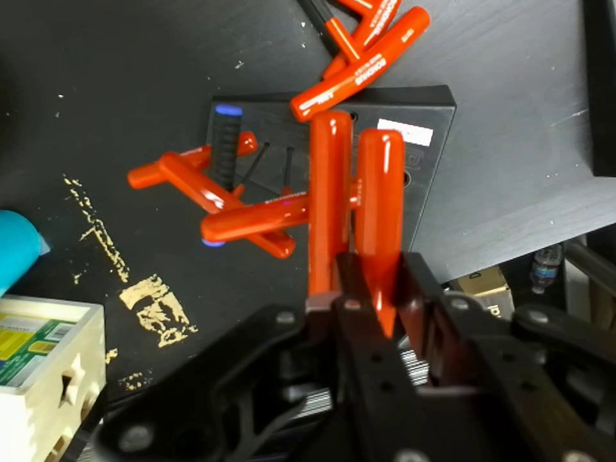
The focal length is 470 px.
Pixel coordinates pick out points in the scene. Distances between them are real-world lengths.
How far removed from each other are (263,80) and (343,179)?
0.833 ft

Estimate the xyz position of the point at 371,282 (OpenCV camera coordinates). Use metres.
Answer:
(0.022, 0.018, 0.163)

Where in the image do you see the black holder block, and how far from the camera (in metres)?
(425, 161), 0.388 metres

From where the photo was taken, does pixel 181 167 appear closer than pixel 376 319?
No

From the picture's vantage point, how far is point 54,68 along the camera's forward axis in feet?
1.316

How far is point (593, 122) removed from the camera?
1.372 feet

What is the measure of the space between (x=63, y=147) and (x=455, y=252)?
1.248ft

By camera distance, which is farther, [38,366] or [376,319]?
[38,366]

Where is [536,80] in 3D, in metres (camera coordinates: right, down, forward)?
(0.195, -0.129, 0.410)

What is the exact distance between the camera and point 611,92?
1.284 feet

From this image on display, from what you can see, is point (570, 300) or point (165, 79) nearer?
point (165, 79)

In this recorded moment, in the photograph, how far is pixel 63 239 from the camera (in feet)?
1.483

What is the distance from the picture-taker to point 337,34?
0.373 metres

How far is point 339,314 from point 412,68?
0.335 metres

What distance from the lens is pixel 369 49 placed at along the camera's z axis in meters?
0.378

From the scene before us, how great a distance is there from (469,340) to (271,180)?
0.326 metres

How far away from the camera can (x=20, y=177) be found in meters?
0.433

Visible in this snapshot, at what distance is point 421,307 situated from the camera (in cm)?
13.7
